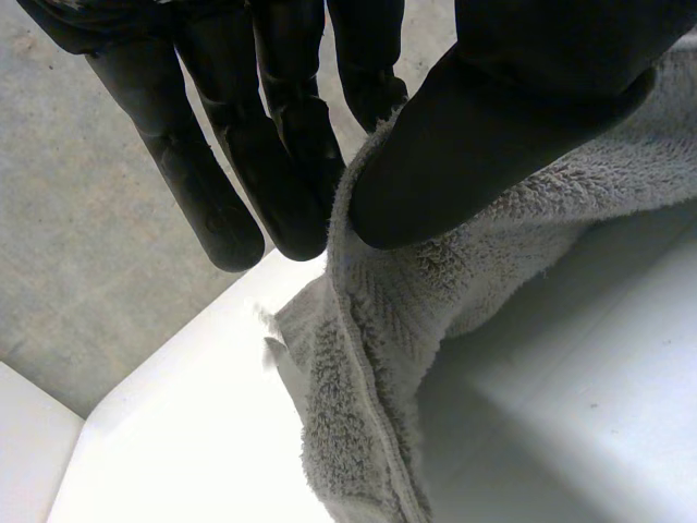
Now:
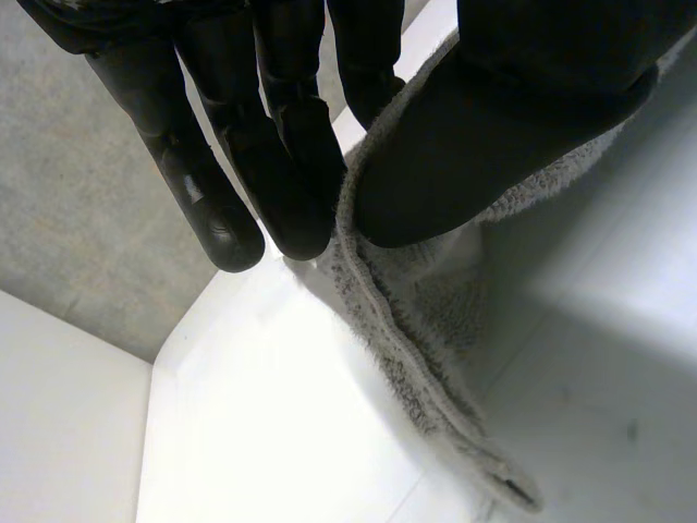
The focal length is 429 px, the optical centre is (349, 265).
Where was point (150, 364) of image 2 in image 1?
[82, 419]
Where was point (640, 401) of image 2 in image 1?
out of view
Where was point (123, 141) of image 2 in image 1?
[109, 198]
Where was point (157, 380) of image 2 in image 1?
[84, 441]
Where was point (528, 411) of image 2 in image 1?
out of view
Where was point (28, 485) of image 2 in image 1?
out of view
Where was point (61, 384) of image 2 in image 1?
out of view
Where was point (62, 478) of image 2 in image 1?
out of view
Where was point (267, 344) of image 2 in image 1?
[195, 438]
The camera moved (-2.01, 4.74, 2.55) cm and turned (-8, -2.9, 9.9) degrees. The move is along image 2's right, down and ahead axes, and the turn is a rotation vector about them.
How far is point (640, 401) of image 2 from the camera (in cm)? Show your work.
In image 1: out of view, so can't triangulate
Depth: about 13.2 cm
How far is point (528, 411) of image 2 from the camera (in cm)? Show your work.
In image 1: out of view, so can't triangulate
Depth: about 15.5 cm
